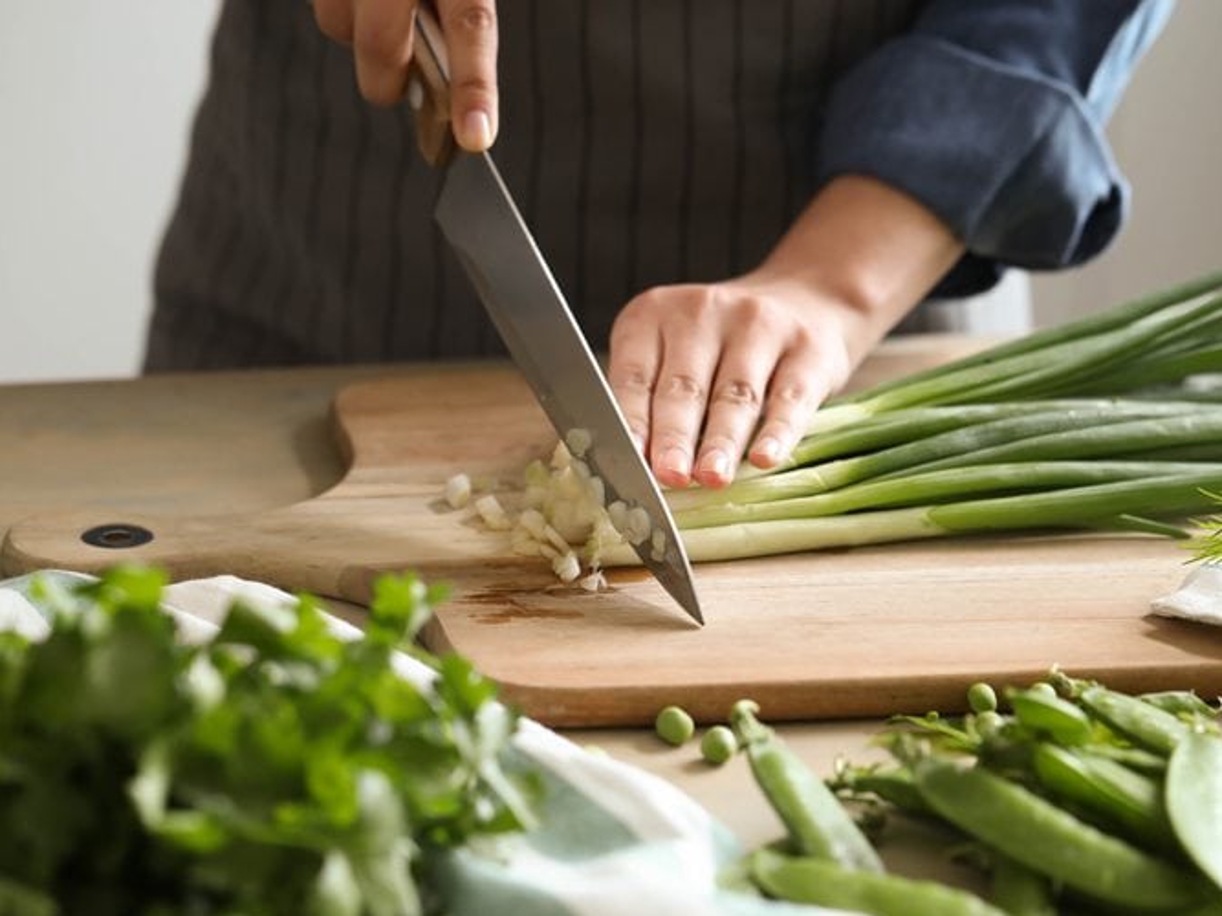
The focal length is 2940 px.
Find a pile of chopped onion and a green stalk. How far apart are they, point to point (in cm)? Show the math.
Pile of chopped onion: at (559, 513), depth ≈ 84.2 cm
Green stalk: at (938, 490), depth ≈ 86.5 cm
Offset across the image ≈ 11.1 cm
Depth offset = 86.5 − 84.2 = 2.3 cm
Straight-line distance = √(offset across the image² + depth offset²) = √(11.1² + 2.3²) = 11.3 cm
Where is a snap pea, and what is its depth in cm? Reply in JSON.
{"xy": [1054, 838], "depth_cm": 66.3}
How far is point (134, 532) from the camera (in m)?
0.86
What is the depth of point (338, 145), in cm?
106.5
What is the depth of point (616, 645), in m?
0.79
